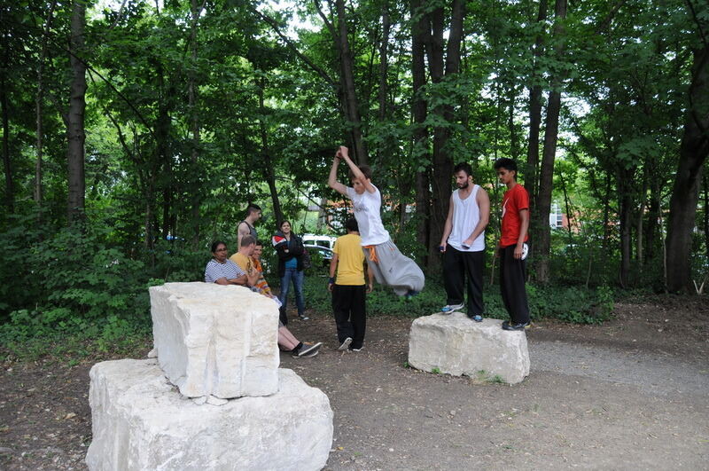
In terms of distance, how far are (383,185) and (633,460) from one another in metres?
7.36

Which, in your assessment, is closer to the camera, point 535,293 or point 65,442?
point 65,442

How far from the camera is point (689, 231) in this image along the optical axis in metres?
10.7

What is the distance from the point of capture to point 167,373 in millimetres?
3748

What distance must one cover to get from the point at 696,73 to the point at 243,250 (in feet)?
28.2

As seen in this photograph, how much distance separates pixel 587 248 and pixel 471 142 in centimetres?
555

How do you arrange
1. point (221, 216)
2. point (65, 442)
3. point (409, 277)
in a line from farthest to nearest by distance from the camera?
point (221, 216) > point (409, 277) > point (65, 442)

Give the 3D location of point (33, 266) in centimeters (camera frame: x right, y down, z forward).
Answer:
(-482, 47, 775)

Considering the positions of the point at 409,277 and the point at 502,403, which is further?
the point at 409,277

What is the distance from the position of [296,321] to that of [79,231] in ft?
12.2

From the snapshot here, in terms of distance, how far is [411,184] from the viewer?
11.7 metres

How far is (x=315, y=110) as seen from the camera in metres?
12.8

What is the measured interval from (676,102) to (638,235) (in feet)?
10.2

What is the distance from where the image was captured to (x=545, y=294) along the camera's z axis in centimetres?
1000

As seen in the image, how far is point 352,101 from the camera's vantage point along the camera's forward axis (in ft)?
36.2

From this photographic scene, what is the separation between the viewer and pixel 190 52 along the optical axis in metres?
10.7

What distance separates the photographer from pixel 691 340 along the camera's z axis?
26.1 feet

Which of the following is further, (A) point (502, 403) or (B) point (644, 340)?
(B) point (644, 340)

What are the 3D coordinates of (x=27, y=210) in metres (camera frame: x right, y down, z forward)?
(-5.63, -0.43, 8.88)

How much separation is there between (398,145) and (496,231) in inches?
111

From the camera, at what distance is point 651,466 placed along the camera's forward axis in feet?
12.3

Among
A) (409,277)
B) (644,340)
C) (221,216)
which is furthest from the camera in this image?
(221,216)

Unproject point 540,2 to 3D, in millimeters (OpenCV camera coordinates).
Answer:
(4127, -5181, 11484)
